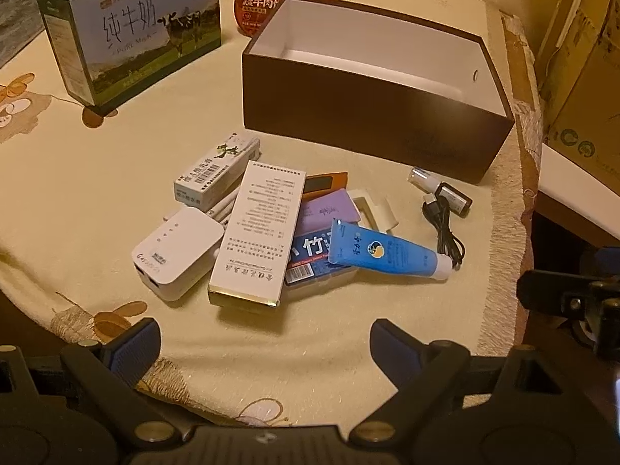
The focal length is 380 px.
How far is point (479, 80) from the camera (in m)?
0.496
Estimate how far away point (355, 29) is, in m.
0.559
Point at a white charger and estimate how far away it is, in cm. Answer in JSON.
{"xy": [176, 260], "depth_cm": 33.9}
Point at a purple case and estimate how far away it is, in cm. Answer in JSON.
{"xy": [325, 214], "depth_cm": 39.2}
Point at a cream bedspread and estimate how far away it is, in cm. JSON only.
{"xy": [65, 194], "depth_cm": 44.0}
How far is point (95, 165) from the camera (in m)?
0.467
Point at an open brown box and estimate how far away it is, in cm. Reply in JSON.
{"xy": [378, 88], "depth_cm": 39.4}
